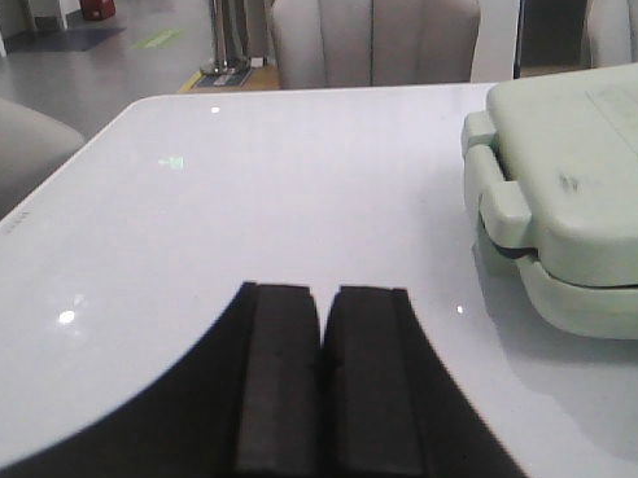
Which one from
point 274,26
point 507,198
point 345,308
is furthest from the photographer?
point 274,26

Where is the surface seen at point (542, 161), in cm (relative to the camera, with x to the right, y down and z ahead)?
(14.1, -4.9, 39.8)

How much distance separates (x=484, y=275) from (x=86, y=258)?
31.9 centimetres

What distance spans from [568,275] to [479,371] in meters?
0.08

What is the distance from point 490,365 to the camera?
15.25 inches

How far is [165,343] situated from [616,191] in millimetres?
292

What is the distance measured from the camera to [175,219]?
0.58m

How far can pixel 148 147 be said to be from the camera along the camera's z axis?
0.75 meters

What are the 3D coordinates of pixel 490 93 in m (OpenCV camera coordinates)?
(0.142, -0.120, 0.516)

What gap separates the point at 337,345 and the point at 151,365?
0.34 metres

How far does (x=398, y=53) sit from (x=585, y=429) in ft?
4.43

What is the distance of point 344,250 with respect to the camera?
0.52 meters

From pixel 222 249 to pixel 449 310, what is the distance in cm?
19.7

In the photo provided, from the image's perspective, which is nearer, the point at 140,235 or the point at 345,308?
the point at 345,308

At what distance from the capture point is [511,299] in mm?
439

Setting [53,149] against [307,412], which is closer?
[307,412]

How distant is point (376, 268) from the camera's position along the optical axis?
48.7 cm

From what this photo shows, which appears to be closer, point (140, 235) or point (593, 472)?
point (593, 472)

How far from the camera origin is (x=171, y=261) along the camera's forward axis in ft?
1.70

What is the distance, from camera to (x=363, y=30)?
1574 millimetres

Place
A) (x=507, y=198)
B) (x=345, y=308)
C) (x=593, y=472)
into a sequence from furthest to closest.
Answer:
(x=507, y=198) → (x=593, y=472) → (x=345, y=308)

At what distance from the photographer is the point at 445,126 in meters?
0.75

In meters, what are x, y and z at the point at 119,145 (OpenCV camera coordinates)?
(-0.239, -0.112, 0.761)
